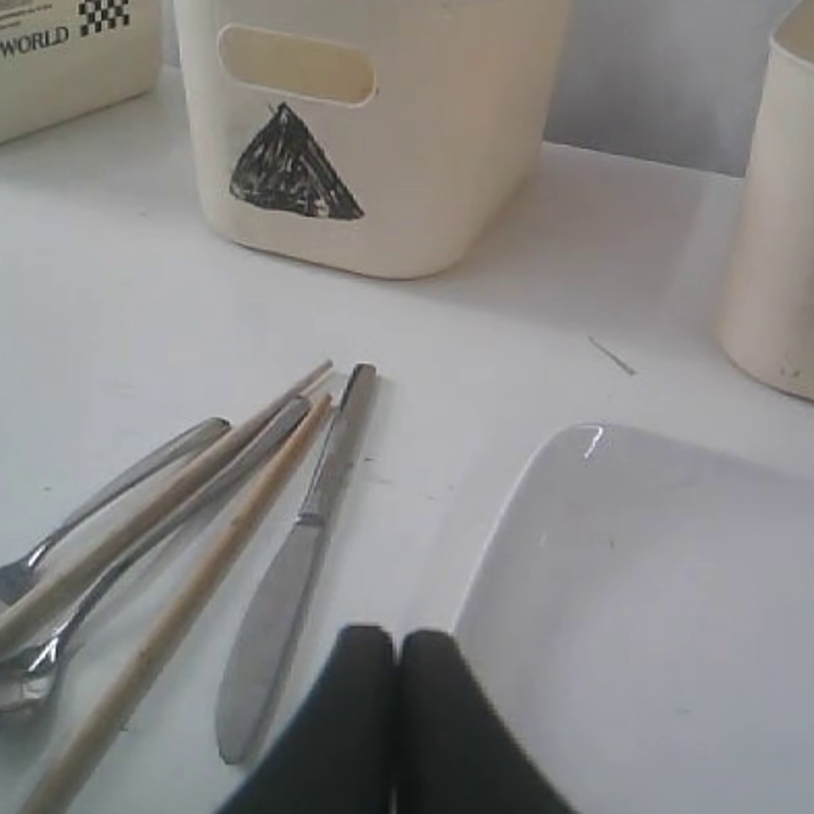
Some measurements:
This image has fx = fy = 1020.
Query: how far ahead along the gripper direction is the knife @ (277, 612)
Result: 8.3 inches.
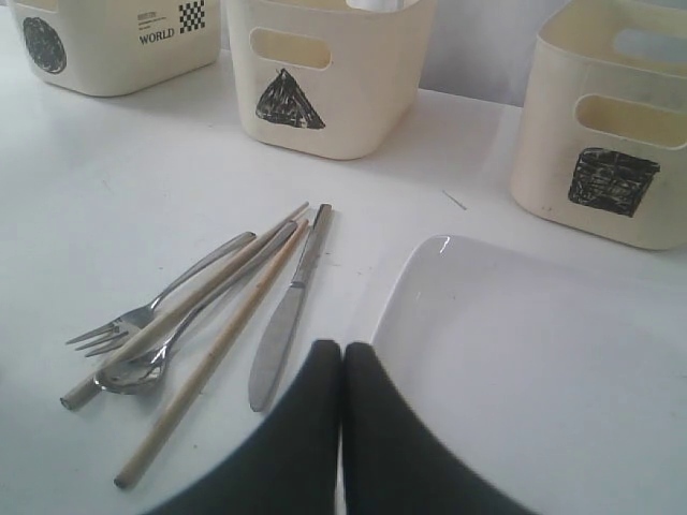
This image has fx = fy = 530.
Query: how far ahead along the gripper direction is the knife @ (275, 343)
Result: 8.0 inches.
